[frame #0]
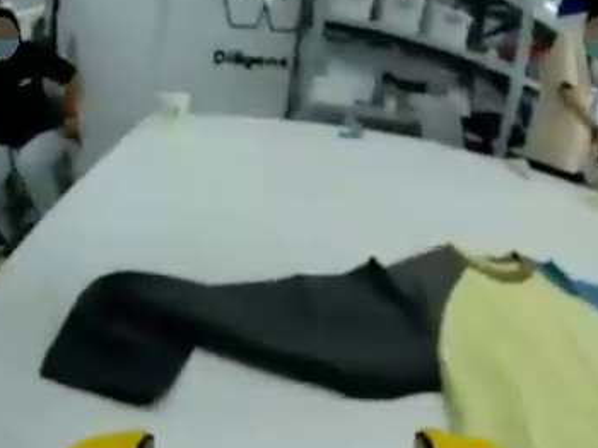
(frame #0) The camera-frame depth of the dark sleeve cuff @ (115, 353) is 20 cm.
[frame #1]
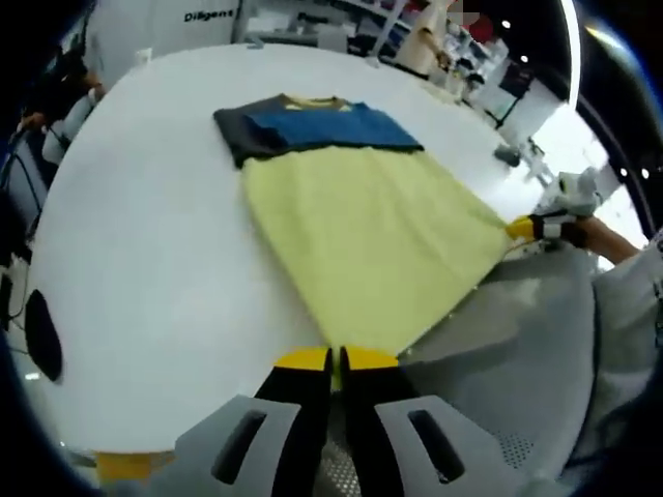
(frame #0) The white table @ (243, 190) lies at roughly 49 cm from the camera.
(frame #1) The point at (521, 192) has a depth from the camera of 63 cm.
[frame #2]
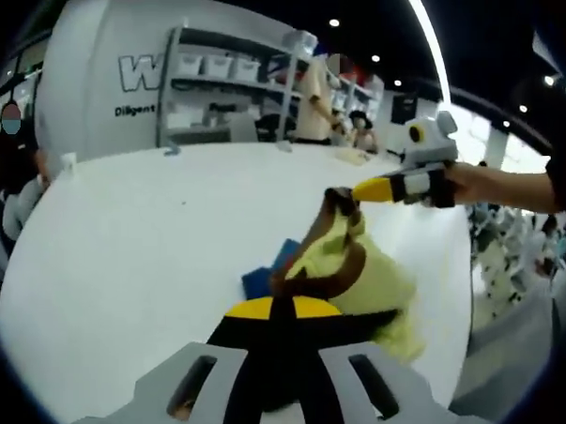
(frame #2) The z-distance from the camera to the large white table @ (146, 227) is 31 cm.
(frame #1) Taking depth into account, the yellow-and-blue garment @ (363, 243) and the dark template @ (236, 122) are 25 cm apart.
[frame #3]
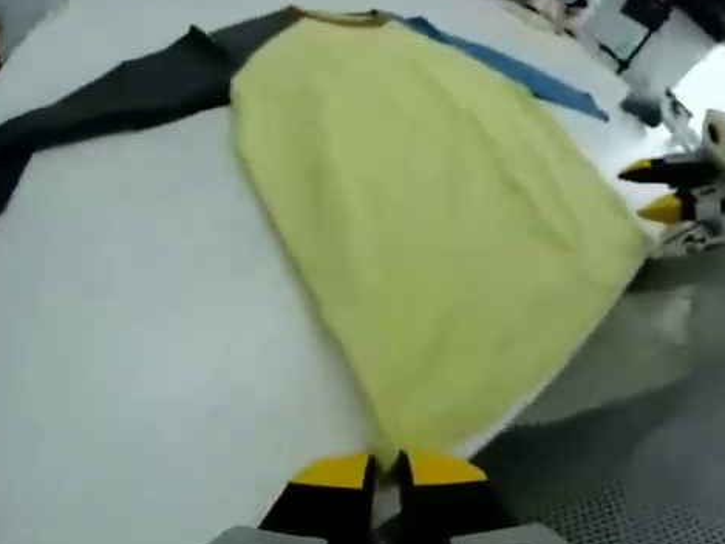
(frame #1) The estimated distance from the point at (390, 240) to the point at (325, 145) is 17 cm.
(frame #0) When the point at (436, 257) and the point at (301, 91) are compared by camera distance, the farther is the point at (301, 91).
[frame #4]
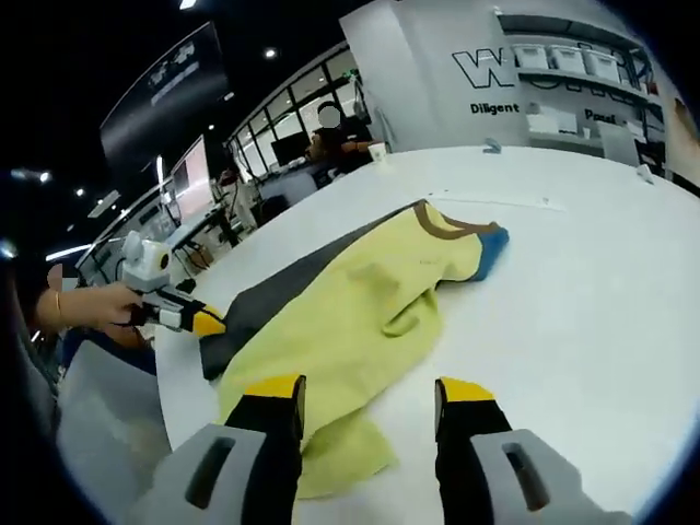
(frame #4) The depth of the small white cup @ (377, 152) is 86 cm.
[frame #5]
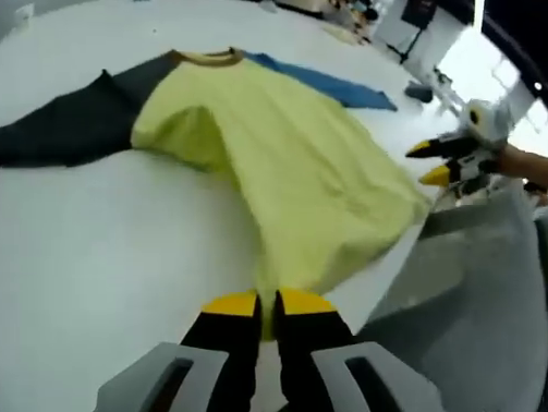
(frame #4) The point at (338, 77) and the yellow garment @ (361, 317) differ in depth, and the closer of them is the yellow garment @ (361, 317).
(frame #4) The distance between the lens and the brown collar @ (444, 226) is 30 cm.
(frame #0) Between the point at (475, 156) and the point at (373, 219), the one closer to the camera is the point at (373, 219).
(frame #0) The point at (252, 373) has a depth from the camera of 21 cm.
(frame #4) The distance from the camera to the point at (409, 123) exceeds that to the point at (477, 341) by 195 cm.
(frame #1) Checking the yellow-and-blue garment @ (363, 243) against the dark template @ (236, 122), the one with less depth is the yellow-and-blue garment.
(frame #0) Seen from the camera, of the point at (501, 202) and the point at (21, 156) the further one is the point at (21, 156).
